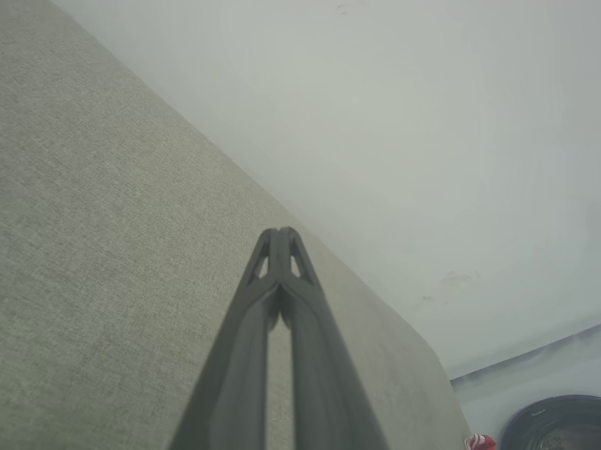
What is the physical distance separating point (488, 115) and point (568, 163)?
23.1 centimetres

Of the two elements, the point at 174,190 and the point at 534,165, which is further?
the point at 534,165

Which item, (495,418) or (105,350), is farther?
(495,418)

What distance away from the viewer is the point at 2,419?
120mm

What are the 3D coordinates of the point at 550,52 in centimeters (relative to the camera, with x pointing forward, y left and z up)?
(52.4, -44.4, 30.7)

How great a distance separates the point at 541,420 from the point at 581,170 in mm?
793

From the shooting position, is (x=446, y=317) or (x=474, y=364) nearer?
(x=446, y=317)

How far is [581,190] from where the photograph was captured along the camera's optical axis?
0.688 m

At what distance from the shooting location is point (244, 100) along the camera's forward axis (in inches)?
22.38

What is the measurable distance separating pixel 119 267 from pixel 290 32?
0.482m

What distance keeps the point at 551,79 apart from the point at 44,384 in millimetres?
793

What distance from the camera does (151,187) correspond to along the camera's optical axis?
25.4 centimetres

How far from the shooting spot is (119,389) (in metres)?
0.160

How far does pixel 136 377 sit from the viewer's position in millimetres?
169

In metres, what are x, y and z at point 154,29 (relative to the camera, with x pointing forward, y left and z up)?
(0.498, 0.251, 0.338)

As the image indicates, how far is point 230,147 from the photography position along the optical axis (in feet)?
2.041

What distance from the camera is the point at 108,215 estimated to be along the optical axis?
8.12 inches
